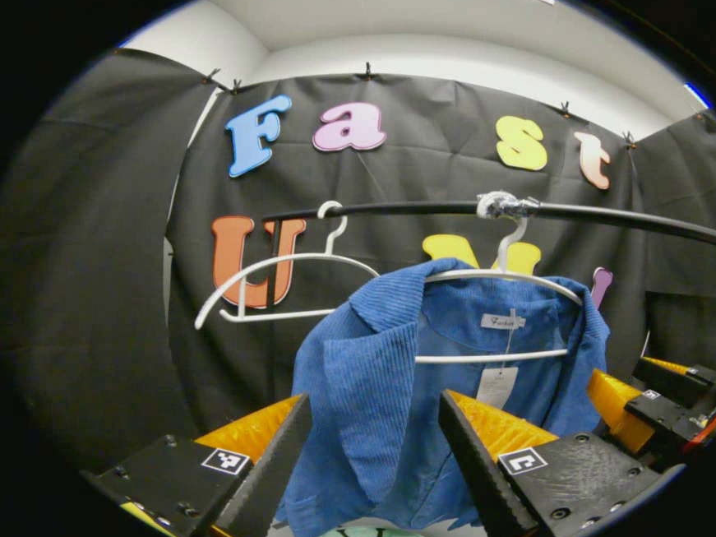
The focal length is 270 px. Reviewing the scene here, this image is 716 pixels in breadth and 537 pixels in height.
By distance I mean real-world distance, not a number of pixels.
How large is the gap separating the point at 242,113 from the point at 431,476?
1206mm

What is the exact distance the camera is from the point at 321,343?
21.1 cm

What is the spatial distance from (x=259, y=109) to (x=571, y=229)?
1133 millimetres

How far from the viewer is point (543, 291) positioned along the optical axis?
22.9cm

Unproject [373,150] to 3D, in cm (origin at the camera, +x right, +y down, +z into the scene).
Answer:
(3.8, -38.5, 68.6)

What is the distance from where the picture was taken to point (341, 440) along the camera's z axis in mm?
178

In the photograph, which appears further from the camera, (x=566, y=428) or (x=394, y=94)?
(x=394, y=94)

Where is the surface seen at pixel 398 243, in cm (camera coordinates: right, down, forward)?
(10.2, -7.5, 66.4)

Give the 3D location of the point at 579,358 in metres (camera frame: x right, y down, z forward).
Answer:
(0.234, 0.105, 0.188)

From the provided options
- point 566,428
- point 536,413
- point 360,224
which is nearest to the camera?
point 566,428

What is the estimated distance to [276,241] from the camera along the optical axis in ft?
1.592

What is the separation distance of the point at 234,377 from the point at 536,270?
1.000 m

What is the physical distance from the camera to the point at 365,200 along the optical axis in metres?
0.677

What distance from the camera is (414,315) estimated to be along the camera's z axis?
19.0cm

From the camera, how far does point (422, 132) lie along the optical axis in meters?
0.679

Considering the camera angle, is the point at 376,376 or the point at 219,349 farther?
the point at 219,349

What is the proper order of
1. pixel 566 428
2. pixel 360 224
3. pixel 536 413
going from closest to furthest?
pixel 566 428 < pixel 536 413 < pixel 360 224

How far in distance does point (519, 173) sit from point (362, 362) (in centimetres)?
77.0

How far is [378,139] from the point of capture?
2.237 feet

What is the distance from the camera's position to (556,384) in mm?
208

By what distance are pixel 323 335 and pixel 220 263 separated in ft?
2.073

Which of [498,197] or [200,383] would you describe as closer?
[498,197]

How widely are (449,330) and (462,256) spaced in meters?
0.459
